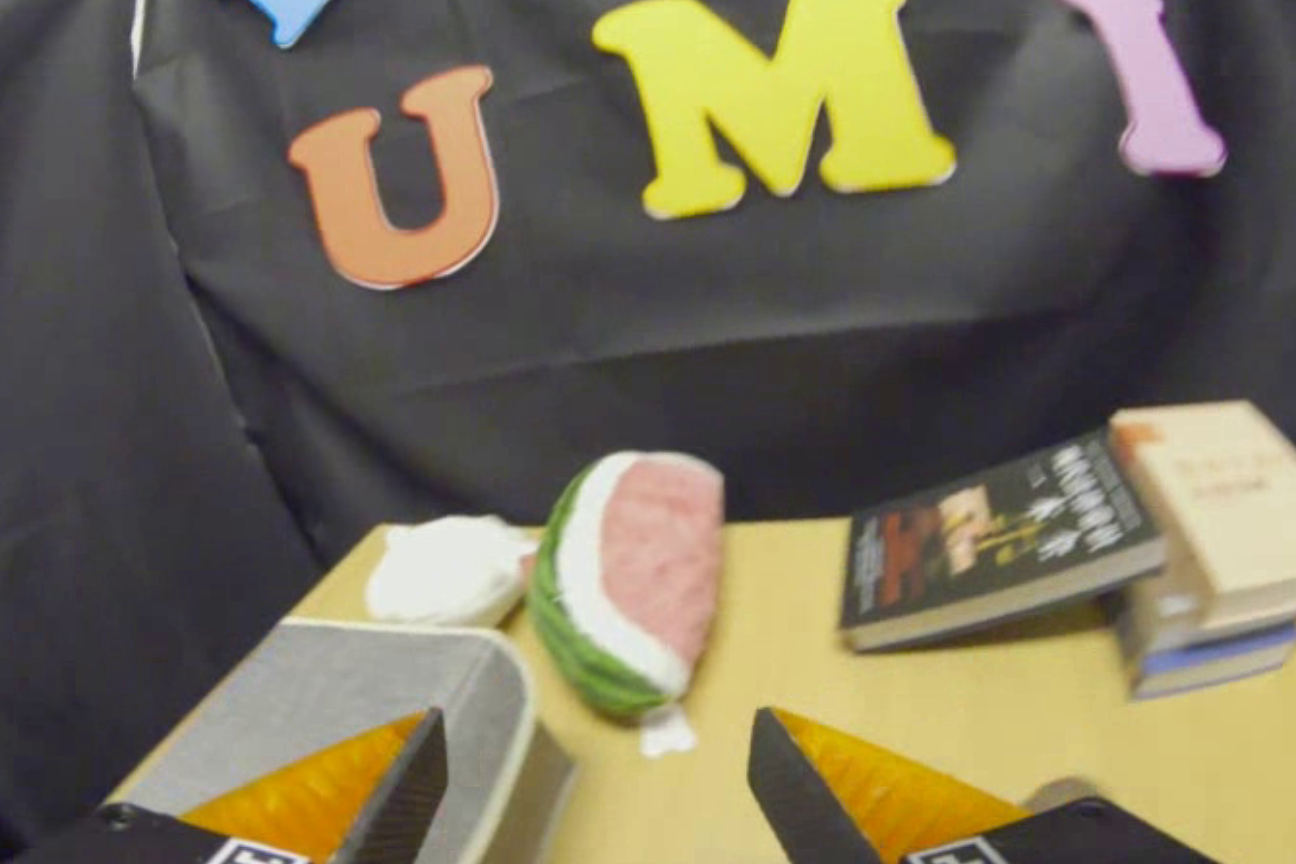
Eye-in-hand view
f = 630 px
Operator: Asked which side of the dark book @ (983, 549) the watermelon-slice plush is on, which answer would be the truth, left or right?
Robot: Left.
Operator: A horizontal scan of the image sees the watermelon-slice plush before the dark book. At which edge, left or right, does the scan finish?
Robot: Right.
